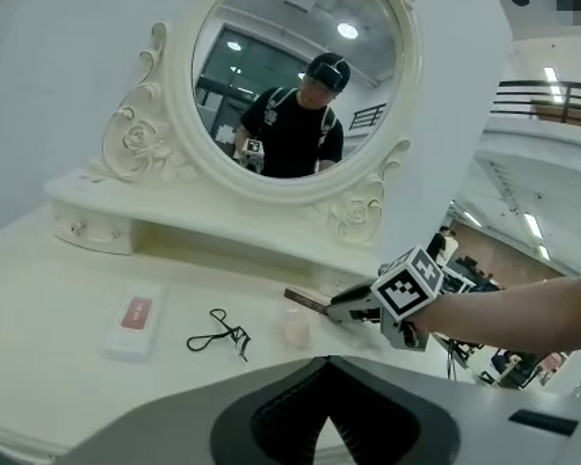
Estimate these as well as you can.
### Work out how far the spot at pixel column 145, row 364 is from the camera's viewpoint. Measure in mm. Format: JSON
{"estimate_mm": 170}

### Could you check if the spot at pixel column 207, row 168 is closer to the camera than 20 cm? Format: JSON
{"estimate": false}

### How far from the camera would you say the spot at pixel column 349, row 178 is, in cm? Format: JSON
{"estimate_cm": 46.9}

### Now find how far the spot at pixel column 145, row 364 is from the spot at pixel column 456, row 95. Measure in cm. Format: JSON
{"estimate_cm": 90.3}

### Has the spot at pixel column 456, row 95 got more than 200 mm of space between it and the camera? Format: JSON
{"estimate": true}

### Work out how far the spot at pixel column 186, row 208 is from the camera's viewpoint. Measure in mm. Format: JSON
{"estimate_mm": 392}

